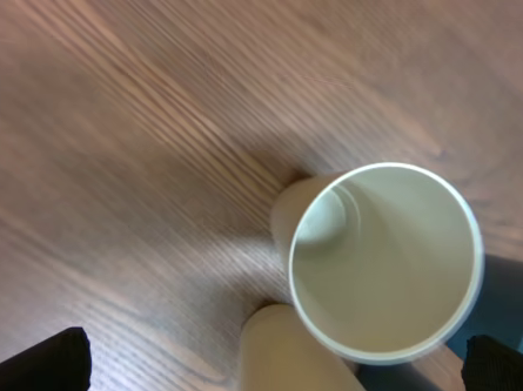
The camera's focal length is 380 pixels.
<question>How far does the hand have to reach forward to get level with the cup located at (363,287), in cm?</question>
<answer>Approximately 13.7 cm</answer>
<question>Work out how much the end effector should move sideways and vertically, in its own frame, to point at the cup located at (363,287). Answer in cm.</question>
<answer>Right 5.6 cm / down 8.5 cm</answer>
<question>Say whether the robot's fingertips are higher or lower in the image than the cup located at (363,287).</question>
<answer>Lower</answer>
